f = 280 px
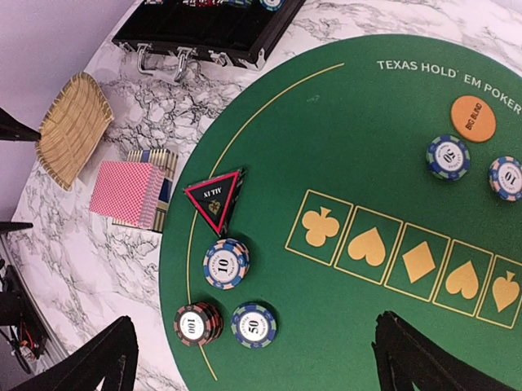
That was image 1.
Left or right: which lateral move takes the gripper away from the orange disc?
Left.
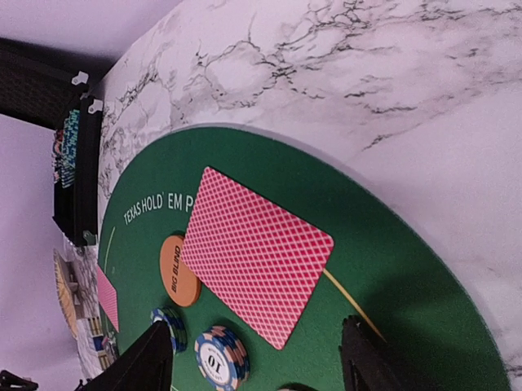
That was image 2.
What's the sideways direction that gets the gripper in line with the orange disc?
Left.
